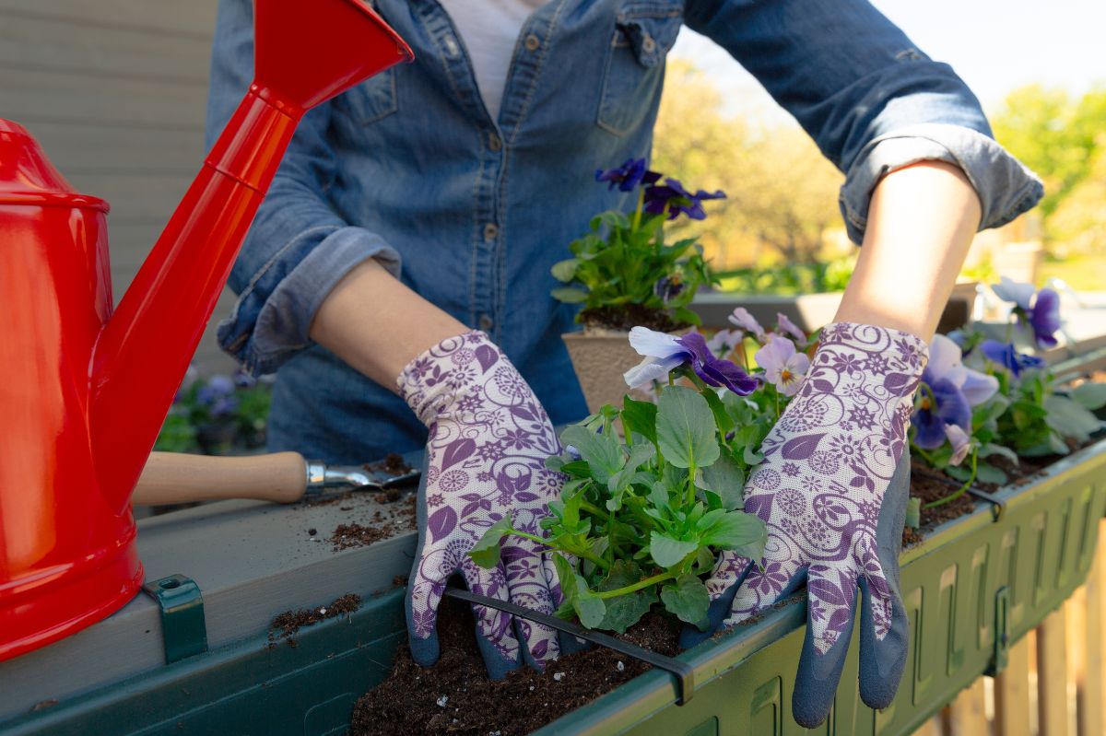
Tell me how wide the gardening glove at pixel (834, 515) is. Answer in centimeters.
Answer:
approximately 8.5 cm
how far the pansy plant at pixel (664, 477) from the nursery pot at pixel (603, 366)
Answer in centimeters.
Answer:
approximately 26.5 cm
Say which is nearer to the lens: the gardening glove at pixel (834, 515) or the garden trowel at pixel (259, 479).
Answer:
the gardening glove
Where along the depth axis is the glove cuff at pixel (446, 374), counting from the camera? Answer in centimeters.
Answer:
approximately 66.8 cm
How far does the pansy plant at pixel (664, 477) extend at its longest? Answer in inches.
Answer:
approximately 7.5 in
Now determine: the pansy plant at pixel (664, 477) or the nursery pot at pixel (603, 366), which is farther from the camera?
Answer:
the nursery pot
